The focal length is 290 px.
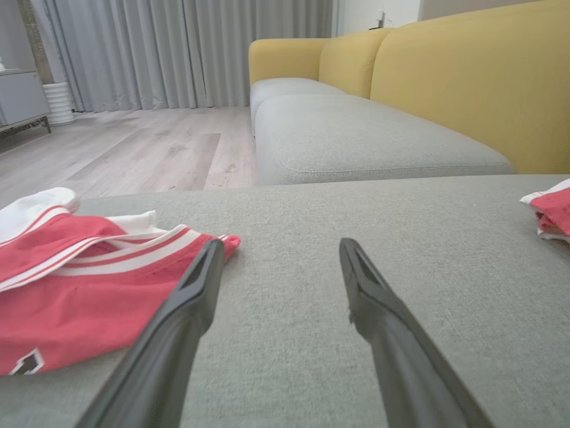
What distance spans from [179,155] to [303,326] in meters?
1.812

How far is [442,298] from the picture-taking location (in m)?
0.212

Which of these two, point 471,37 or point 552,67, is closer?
point 552,67

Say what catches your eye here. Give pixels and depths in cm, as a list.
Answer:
- yellow sofa [495,77]: 76.1 cm

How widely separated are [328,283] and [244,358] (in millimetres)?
87

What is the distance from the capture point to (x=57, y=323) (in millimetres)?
169

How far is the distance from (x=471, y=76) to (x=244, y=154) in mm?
1274

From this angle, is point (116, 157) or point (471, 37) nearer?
point (471, 37)

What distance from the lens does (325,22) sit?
3279mm

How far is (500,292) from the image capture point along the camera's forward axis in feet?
0.706

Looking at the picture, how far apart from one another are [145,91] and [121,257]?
3.759 m

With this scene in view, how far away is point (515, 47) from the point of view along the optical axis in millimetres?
700

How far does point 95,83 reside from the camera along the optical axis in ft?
10.593

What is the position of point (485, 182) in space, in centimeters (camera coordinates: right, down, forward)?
(29.1, -4.6, 41.9)

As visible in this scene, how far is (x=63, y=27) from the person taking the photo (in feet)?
9.695

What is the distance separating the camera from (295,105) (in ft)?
3.873

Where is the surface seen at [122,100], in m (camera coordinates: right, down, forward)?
(-1.878, -1.311, 3.344)

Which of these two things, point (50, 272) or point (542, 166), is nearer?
point (50, 272)
